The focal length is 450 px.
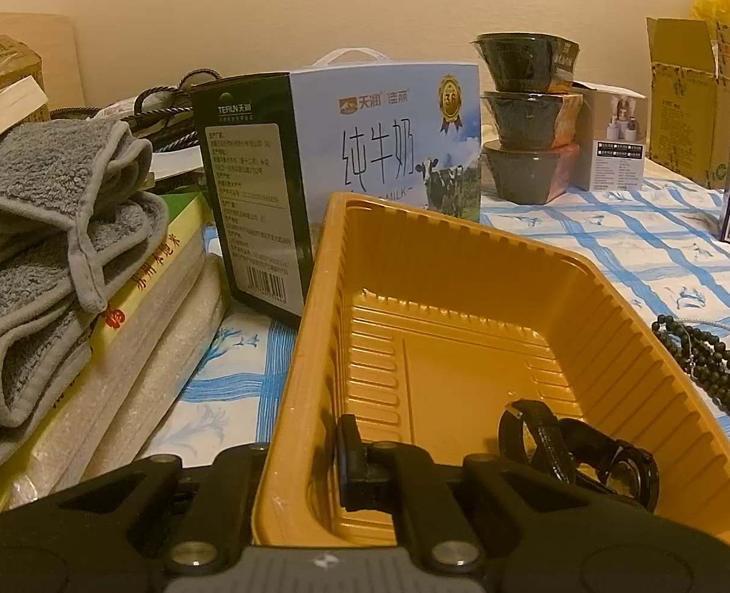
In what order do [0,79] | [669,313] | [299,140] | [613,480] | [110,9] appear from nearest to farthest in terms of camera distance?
[613,480] < [299,140] < [669,313] < [0,79] < [110,9]

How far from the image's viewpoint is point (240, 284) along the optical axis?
0.389 m

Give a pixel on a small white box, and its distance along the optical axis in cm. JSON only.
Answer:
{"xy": [616, 135], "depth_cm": 64.9}

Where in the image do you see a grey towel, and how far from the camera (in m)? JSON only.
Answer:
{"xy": [14, 297], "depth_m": 0.155}

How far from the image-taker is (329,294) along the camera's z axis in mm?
182

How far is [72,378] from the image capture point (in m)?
0.169

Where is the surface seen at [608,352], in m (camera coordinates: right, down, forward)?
(0.162, 0.035, 0.261)

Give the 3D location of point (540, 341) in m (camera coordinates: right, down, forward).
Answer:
(0.137, 0.033, 0.327)

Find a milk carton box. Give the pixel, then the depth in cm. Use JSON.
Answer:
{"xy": [337, 177], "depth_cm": 30.9}

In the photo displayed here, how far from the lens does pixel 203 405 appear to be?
0.957 ft

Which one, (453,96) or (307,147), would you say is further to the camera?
(453,96)

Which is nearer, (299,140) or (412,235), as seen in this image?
(299,140)

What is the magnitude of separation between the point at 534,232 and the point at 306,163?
0.344 metres

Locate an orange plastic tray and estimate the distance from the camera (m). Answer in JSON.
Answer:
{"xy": [457, 273], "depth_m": 0.327}

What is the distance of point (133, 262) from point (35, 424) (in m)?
0.120

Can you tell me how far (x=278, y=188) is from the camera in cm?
30.2

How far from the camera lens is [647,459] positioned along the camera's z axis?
179 mm

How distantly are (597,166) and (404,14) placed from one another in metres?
0.728

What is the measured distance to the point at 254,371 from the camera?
322 mm

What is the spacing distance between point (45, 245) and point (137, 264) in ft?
0.213

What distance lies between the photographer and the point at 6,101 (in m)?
0.217
